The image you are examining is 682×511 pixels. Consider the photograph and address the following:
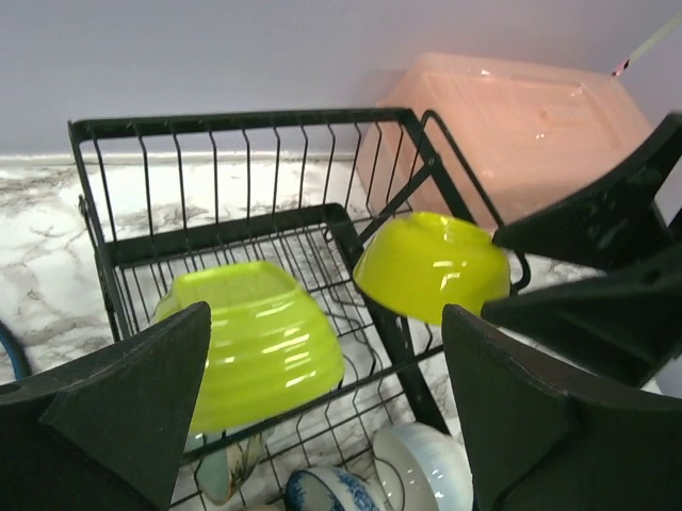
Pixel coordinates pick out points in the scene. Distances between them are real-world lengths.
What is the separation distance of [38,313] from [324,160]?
414mm

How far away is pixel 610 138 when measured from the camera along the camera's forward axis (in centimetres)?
56.9

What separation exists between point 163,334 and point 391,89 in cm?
55.5

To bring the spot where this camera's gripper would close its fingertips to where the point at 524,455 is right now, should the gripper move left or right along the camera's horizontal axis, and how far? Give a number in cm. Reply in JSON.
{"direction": "right", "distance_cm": 4.3}

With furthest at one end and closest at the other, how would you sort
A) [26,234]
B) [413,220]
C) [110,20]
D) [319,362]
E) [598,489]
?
1. [26,234]
2. [110,20]
3. [413,220]
4. [319,362]
5. [598,489]

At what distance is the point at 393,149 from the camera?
55.8 cm

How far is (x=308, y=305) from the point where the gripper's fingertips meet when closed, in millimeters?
67

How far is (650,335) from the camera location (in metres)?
0.19

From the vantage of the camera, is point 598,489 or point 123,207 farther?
point 123,207

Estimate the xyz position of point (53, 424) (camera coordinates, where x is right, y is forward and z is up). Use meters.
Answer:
(-0.048, 0.069, -0.027)

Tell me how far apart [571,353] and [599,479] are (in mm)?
174

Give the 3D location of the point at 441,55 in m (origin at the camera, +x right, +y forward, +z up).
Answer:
(0.118, 0.504, 0.249)

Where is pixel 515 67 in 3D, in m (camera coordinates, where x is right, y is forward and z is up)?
(0.230, 0.558, 0.261)

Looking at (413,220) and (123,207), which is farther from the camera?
(123,207)

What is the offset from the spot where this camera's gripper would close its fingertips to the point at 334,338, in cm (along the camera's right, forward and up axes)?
(0.1, 7.3, -2.2)

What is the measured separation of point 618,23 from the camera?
617 mm

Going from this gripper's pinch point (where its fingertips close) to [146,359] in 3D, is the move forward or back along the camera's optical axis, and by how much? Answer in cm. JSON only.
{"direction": "back", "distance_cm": 4.9}

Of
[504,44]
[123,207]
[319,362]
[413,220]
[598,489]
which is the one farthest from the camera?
[504,44]

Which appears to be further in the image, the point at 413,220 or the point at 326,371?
the point at 413,220

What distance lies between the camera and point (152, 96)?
0.47 metres

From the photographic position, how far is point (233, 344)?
0.611 feet

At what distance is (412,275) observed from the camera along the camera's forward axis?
25.6 centimetres

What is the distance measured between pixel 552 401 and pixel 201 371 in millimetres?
108

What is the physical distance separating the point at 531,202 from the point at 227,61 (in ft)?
1.28

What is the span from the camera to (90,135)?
250mm

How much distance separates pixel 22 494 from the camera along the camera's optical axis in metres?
0.07

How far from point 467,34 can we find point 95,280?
539mm
